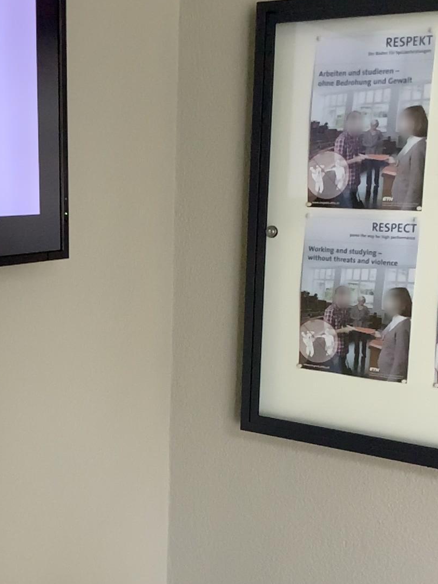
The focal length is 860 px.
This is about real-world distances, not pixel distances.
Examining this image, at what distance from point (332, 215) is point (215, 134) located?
0.41 metres

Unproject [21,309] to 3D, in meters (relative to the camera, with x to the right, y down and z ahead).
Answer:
(-0.46, 0.04, 1.97)

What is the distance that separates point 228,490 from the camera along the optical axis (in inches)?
99.1

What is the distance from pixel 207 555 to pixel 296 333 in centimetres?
77

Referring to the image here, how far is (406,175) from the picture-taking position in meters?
2.15

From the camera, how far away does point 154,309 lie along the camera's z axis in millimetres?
2466

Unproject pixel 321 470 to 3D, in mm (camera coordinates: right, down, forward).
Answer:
(281, 492, 2356)

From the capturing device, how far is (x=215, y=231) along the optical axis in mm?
2431

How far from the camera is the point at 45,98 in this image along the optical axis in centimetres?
189

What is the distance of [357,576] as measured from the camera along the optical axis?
2340mm

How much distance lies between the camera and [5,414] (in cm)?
195

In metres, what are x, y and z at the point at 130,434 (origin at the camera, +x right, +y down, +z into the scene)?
(-0.25, 0.41, 2.43)

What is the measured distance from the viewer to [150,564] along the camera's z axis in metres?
2.57

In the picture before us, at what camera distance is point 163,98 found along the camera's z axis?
2390 mm

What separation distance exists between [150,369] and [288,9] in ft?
3.38

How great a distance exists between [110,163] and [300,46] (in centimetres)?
56
